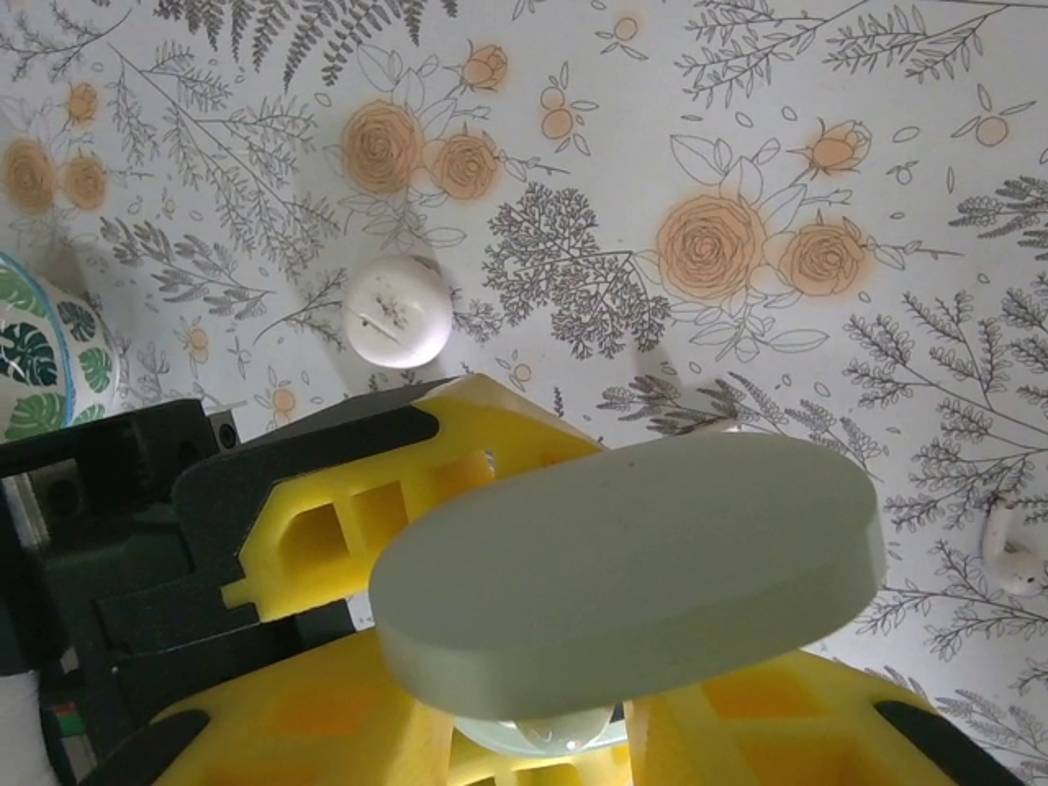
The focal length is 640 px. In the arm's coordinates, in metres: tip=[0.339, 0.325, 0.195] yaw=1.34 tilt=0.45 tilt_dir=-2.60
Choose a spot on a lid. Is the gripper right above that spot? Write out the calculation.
Lid: at (613, 577)
Spot straight below the gripper: (669, 427)
Offset right in the picture ≈ 0.016 m (as if seen from straight overhead; perspective puts the point's pixel left of the landing spot)
Offset up in the picture ≈ 0.022 m (as if seen from straight overhead; perspective puts the point's pixel below the landing spot)
Picture right, in the arm's axes = (cos(yaw), sin(yaw)) = (cos(1.34), sin(1.34)) = (0.229, 0.973)
Picture up, in the arm's axes = (-sin(yaw), cos(yaw)) = (-0.973, 0.229)
Move = offset right × picture right + offset up × picture up = 0.016 × (0.229, 0.973) + 0.022 × (-0.973, 0.229) = (-0.018, 0.021) m
Target = tip + move = (0.339, 0.325) + (-0.018, 0.021) = (0.321, 0.346) m
Length of the move = √((-0.018)² + 0.021²) = 0.028 m
Lined up (within 0.02 m)? 0.028 ≥ 0.02, so no
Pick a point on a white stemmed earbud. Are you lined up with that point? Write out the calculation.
White stemmed earbud: at (1017, 569)
Spot straight below the gripper: (669, 427)
Offset right in the picture ≈ 0.122 m
Offset up in the picture ≈ -0.044 m
Picture right, in the arm's axes = (cos(yaw), sin(yaw)) = (cos(1.34), sin(1.34)) = (0.229, 0.973)
Picture up, in the arm's axes = (-sin(yaw), cos(yaw)) = (-0.973, 0.229)
Move = offset right × picture right + offset up × picture up = 0.122 × (0.229, 0.973) + (-0.044) × (-0.973, 0.229) = (0.071, 0.109) m
Target = tip + move = (0.339, 0.325) + (0.071, 0.109) = (0.410, 0.434) m
Length of the move = √(0.071² + 0.109²) = 0.130 m
Lined up (within 0.02 m)? 0.130 ≥ 0.02, so no
